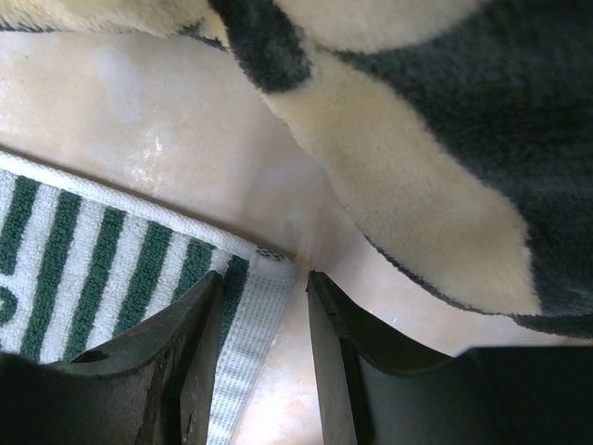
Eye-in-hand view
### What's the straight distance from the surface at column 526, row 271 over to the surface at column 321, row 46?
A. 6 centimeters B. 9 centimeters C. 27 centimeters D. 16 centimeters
A

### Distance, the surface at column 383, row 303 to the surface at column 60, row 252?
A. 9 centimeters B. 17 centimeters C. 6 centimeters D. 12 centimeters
D

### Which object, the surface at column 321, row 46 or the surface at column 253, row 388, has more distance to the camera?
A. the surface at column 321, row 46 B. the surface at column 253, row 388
B

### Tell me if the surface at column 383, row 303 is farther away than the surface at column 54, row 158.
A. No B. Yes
B

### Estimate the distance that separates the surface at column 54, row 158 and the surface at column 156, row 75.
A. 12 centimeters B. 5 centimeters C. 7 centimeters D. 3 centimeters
B

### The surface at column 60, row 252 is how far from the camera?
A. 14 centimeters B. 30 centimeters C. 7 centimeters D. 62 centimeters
A

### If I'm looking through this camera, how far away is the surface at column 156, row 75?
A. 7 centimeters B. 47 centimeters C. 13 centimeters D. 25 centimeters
C

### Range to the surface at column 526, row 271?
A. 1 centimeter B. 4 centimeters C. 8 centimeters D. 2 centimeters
C

